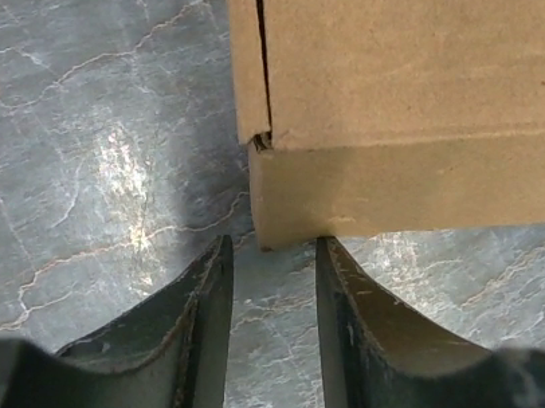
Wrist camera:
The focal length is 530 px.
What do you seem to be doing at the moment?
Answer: I seem to be reaching towards a cardboard box with my gripper, perhaps to grasp or move it.
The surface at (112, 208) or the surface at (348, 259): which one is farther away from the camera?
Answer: The surface at (112, 208)
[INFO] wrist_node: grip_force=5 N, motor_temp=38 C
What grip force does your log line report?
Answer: The log line reports a grip force of 5 N.
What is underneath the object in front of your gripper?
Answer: A grey, marble-patterned surface
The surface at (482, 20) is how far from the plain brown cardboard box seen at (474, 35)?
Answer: Roughly 0.3cm
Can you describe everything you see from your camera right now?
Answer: A brown cardboard box sits at the upper right on a grey surface with pale, marble-like veins. Two black gripper fingers reach in from the bottom of the view, close to the box's lower left corner. Light reflects off the shiny surface in a few bright patches.
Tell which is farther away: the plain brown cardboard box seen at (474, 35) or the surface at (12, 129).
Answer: The surface at (12, 129)
